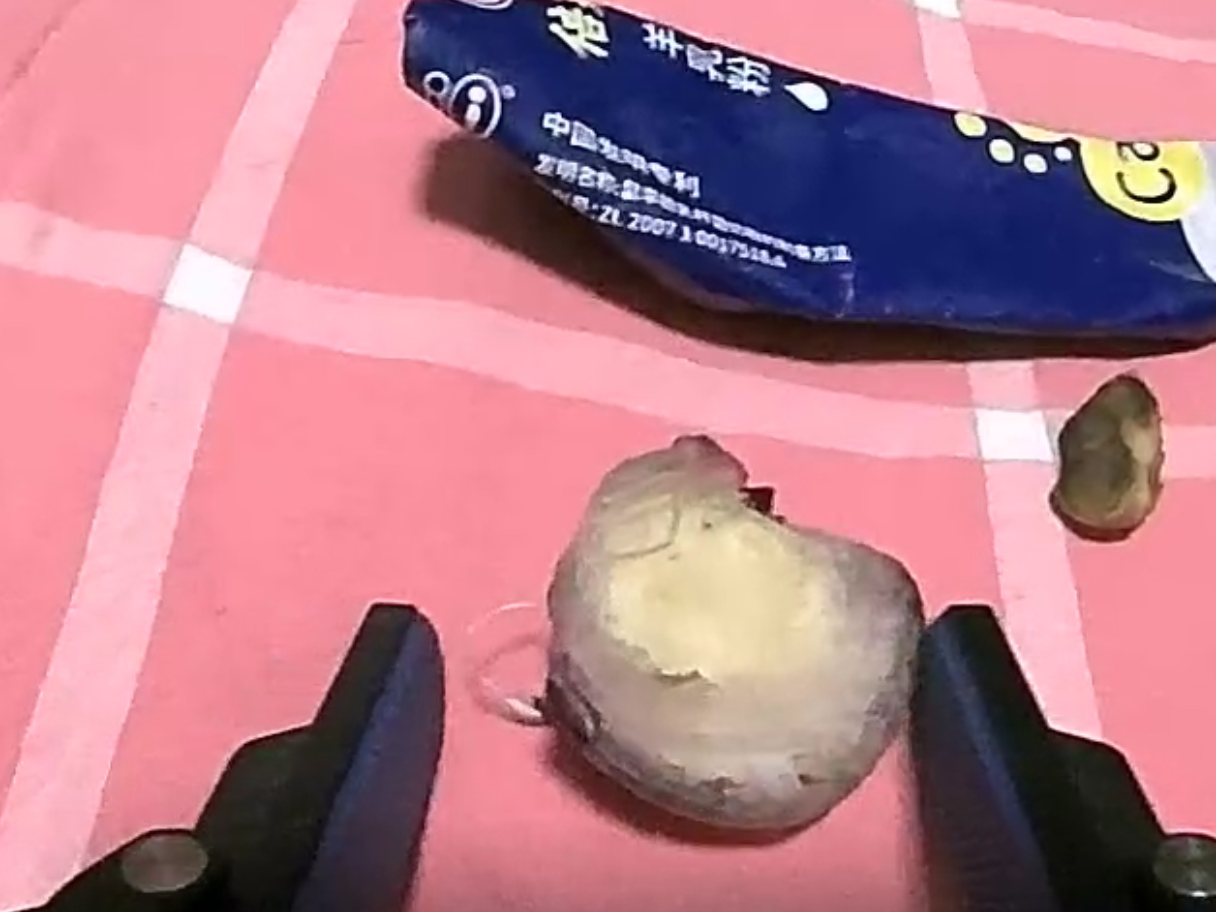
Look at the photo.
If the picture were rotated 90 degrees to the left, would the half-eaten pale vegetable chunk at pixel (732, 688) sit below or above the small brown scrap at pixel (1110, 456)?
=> Below
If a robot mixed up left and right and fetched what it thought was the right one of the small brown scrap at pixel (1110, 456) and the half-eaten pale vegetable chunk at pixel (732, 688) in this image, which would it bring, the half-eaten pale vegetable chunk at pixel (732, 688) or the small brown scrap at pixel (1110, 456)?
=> The half-eaten pale vegetable chunk
